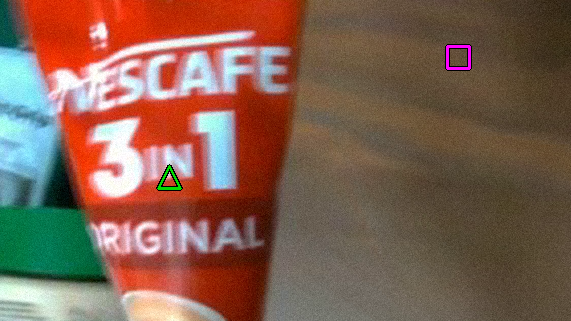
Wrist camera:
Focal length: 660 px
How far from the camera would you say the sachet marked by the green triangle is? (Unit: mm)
Somewhere near 77 millimetres.
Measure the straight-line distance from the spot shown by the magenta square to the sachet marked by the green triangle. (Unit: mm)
My estimate is 202 millimetres.
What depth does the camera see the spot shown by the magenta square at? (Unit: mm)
Close to 260 millimetres.
